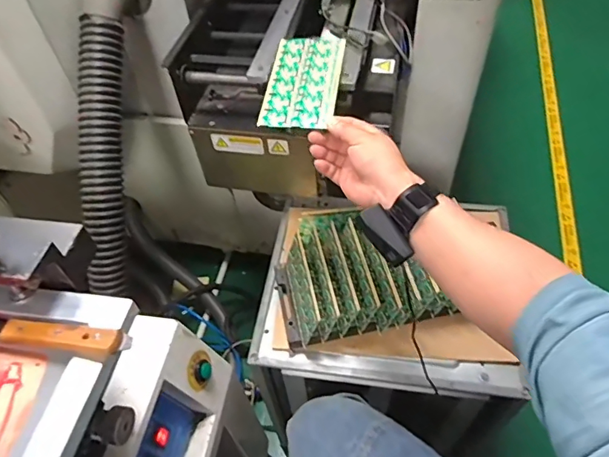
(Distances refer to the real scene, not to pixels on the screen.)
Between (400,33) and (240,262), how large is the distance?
100.5 centimetres

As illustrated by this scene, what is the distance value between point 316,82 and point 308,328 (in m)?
0.388

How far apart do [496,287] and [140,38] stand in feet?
3.030

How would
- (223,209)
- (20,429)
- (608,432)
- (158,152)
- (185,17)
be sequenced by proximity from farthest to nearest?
1. (223,209)
2. (158,152)
3. (185,17)
4. (20,429)
5. (608,432)

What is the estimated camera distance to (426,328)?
797 millimetres

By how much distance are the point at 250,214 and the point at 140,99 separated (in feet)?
1.427

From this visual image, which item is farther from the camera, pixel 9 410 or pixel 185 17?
pixel 185 17

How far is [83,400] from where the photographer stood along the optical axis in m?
0.374

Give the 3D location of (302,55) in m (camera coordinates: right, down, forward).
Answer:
(-0.004, -0.252, 0.676)

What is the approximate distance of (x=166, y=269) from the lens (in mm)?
1440

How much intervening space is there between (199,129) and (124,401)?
0.488m

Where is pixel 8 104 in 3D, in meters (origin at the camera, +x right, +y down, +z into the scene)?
(-0.548, -0.229, 0.858)

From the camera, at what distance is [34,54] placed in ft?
2.595

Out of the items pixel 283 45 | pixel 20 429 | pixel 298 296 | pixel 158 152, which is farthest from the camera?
pixel 158 152

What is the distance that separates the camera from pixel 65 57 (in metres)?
0.828

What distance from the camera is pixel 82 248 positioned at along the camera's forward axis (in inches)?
18.05

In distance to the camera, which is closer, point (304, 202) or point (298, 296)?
point (298, 296)

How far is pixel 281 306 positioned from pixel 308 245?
0.127 meters

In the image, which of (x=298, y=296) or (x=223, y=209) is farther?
(x=223, y=209)

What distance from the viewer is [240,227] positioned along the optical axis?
1.415 m

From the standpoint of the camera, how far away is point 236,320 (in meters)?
1.448

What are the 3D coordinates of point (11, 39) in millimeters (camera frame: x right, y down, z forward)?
(-478, -309, 757)

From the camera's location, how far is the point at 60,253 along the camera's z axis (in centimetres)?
43.3
